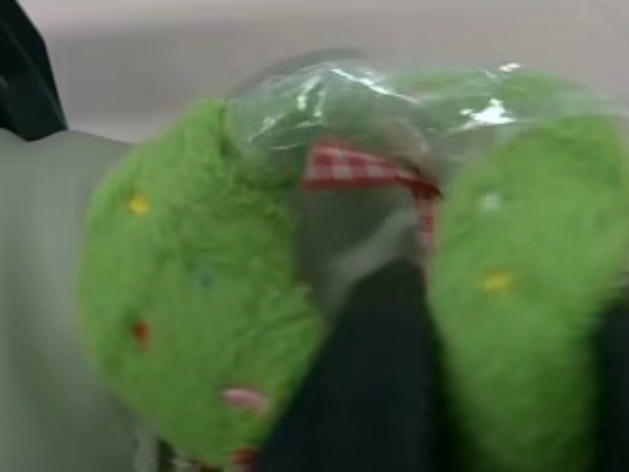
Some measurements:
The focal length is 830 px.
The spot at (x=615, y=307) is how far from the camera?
Approx. 7.3 cm.
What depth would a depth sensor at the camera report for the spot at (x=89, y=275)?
Approx. 10.1 cm.
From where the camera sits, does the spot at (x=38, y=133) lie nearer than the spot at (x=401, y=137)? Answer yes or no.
No.
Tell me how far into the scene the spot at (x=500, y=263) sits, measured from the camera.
Approx. 7.4 cm.
